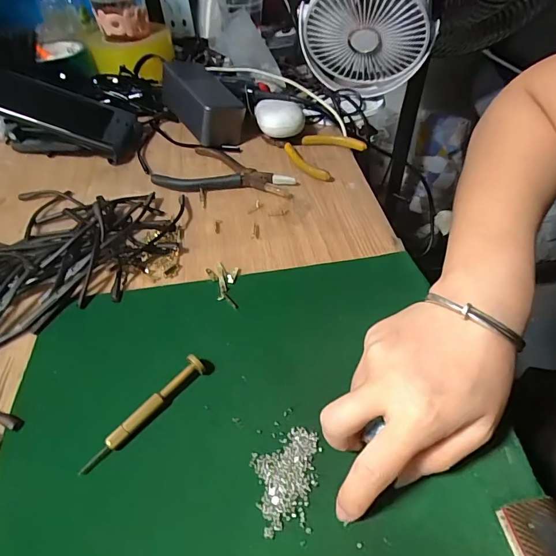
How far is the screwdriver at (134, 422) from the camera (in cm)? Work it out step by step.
Edges: (85, 474), (201, 359)
Physical span parallel to the image plane ≈ 10.5 cm
Span in pixels = sqrt((201 - 85)^2 + (474 - 359)^2) = 163 px
Focal length ≈ 400 px
Depth = focal length * physical span / span in pixels = 400 * 10.5 / 163 = 25.8 cm
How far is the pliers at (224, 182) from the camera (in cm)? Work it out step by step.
Edges: (151, 173), (295, 185)
Physical span parallel to the image plane ≈ 16.1 cm
Span in pixels = sqrt((295 - 151)^2 + (185 - 173)^2) = 144 px
Depth = focal length * physical span / span in pixels = 400 * 16.1 / 144 = 44.7 cm
